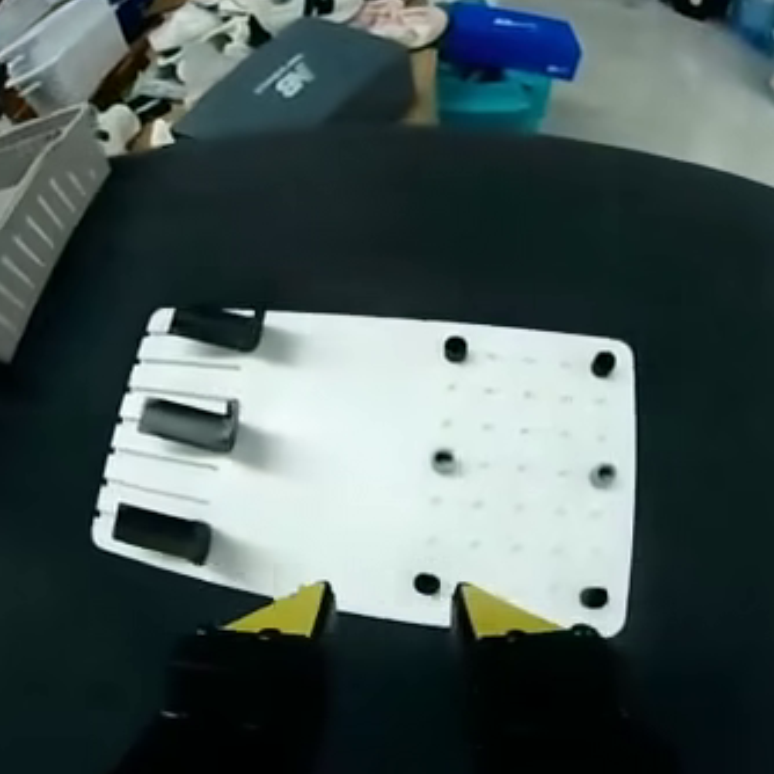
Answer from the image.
Operator: From this photo, how wide is the white board seen at (x=330, y=492)? Measure in cm.
Robot: 15.8 cm
Operator: camera to the white board seen at (x=330, y=492) distance pls
Measure in cm.
Robot: 24.3 cm
